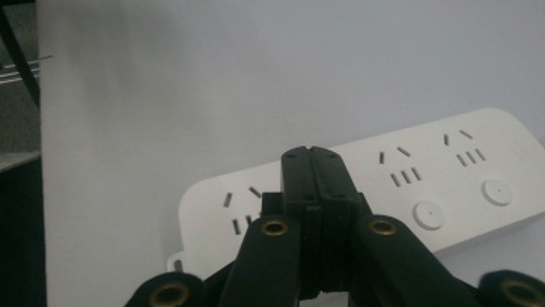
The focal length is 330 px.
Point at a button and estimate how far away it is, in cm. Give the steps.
Position in the image: (428, 211)
Edge pixels: (417, 204), (439, 226)
Size in pixels = sqrt((439 - 417)^2 + (226 - 204)^2) = 31 px
Physical size: about 1.4 cm
Depth = focal length * physical size / size in pixels = 330 * 1.4 / 31 = 14.9 cm
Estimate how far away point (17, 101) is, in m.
1.031
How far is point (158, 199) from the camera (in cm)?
18.9
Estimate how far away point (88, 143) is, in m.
0.205
